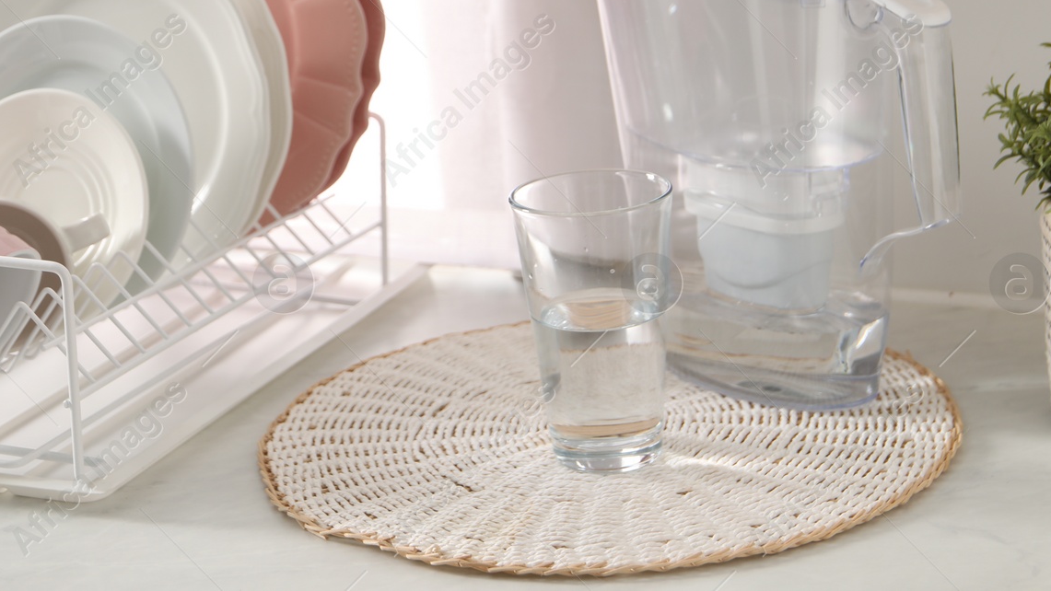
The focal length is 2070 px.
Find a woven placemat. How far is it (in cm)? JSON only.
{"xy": [548, 517], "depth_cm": 97.6}
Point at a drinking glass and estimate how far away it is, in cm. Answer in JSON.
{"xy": [598, 308], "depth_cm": 100.3}
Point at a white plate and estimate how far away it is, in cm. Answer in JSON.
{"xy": [162, 20], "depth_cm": 118.4}
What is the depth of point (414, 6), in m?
1.347
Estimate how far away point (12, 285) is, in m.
1.044
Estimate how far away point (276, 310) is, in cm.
125.5
